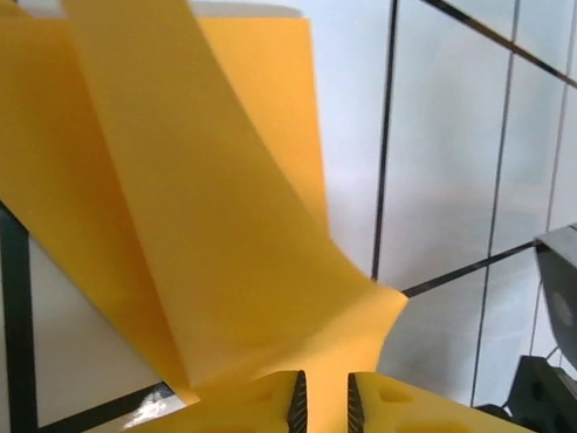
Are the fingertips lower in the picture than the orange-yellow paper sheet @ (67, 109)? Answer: yes
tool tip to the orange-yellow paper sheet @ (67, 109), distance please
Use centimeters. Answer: ~7.0 cm
